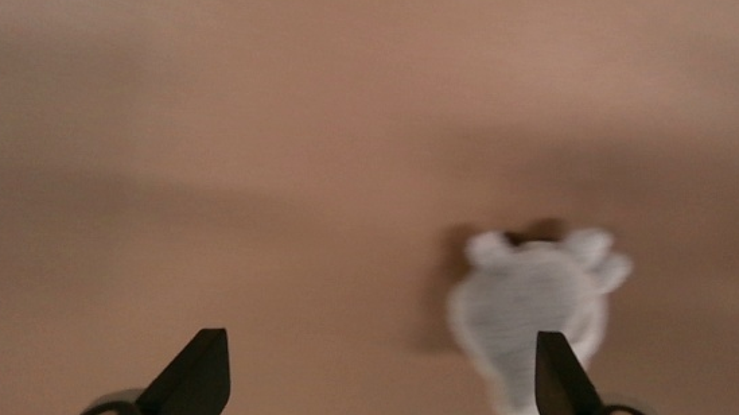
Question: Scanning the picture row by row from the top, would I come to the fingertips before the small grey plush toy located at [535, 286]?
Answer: No.

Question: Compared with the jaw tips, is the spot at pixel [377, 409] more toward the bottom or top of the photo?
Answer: The spot at pixel [377, 409] is nearer the bottom of the photo than the jaw tips.

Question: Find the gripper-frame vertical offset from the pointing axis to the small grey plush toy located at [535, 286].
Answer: It's 2.5cm down in the gripper's frame.

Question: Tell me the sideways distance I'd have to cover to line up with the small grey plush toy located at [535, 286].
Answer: Probably 8.3cm to the right.

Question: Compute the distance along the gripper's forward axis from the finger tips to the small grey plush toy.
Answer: I'd say 15.0cm.

